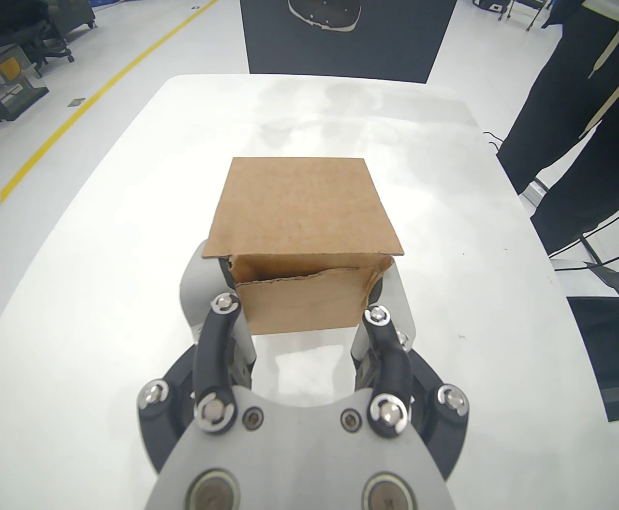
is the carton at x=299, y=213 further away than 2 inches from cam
yes

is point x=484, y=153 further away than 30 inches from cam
no

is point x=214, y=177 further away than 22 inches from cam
no

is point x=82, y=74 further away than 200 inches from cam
no

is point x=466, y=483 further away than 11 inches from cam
no

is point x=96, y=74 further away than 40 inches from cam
yes

